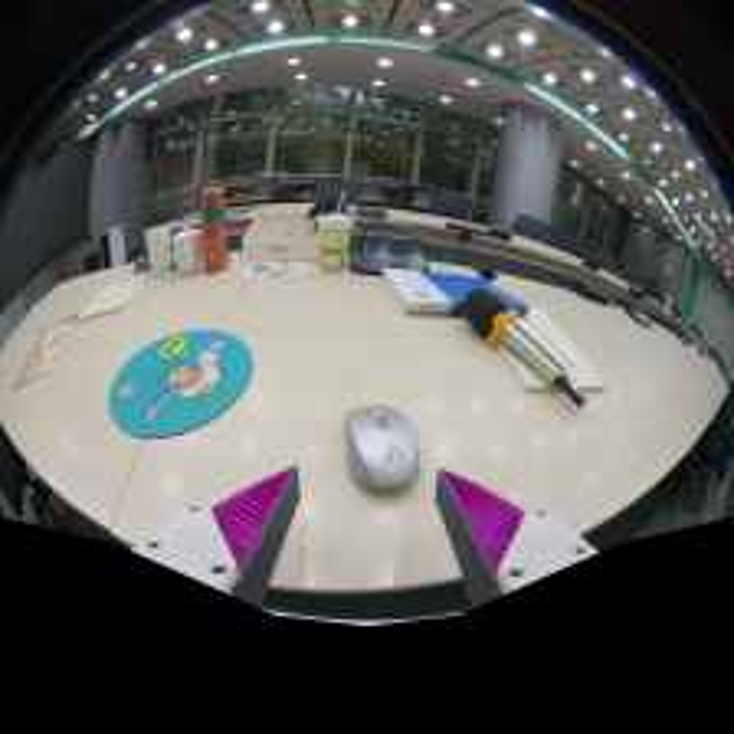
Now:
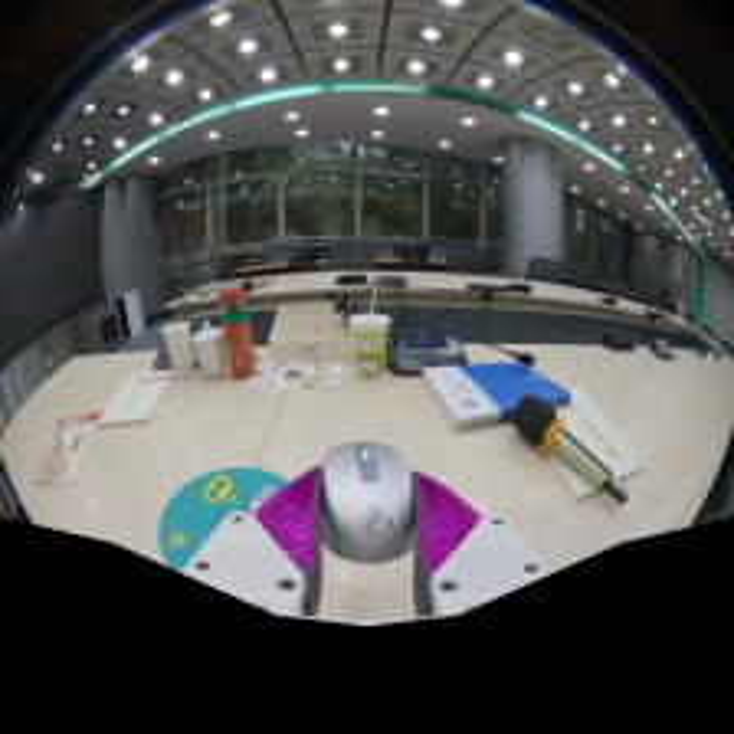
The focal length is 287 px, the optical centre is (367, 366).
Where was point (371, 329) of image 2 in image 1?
[336, 225]
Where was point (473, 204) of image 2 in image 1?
[468, 161]
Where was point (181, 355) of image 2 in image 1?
[160, 254]
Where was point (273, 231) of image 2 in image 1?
[261, 167]
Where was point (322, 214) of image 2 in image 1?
[313, 155]
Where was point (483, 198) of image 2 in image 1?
[478, 155]
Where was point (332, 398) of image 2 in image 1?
[293, 284]
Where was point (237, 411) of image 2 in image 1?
[203, 293]
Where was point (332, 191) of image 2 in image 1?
[326, 134]
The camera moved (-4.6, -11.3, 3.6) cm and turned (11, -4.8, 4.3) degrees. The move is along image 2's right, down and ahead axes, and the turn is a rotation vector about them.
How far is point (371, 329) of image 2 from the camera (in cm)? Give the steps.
Match in image 1: (336, 225)
Lens distortion: too large to triangulate
Estimated depth ≈ 60.0 cm
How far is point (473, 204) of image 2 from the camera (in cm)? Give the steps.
Match in image 1: (468, 161)
Lens distortion: too large to triangulate
Estimated depth ≈ 479.6 cm
